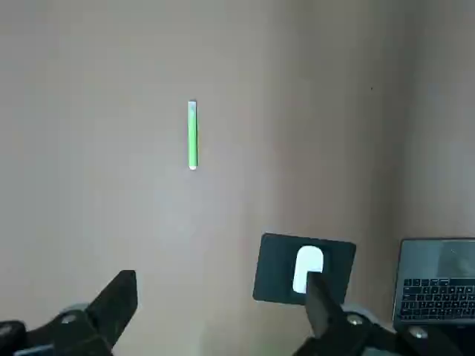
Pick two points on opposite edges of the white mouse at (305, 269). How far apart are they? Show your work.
True span ≈ 5.6 cm
Edge pixels: (295, 268), (321, 271)
Span in the image = √((321 − 295)² + (271 − 268)²) = 26 px
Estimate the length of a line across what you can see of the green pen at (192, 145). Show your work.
True span ≈ 13.6 cm
Edge pixels: (191, 100), (193, 170)
Span in the image = √((193 − 191)² + (170 − 100)²) = 70 px
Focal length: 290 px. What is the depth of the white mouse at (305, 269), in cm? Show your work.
Depth = focal length × true span ÷ span in the image = 290 × 5.6 ÷ 26 = 62.5 cm
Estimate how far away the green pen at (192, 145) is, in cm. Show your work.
Depth = focal length × true span ÷ span in the image = 290 × 13.6 ÷ 70 = 56.3 cm
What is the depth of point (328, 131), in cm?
56.9
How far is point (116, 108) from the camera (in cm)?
55.9
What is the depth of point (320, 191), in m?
0.594
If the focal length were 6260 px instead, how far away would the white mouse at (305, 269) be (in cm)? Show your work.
Depth = focal length × true span ÷ span in the image = 6260 × 5.6 ÷ 26 = 1348.3 cm
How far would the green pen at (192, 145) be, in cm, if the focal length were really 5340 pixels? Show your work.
Depth = focal length × true span ÷ span in the image = 5340 × 13.6 ÷ 70 = 1037.5 cm
